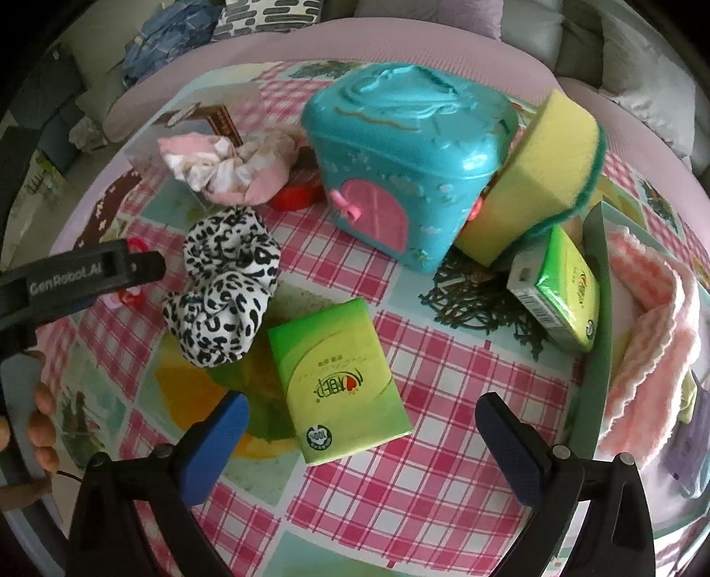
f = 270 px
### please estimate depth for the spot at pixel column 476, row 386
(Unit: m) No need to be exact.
0.19

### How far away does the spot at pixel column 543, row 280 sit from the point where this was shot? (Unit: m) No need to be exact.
0.15

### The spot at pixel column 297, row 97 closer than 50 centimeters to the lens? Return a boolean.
True

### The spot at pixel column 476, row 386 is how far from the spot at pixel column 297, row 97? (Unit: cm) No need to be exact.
43

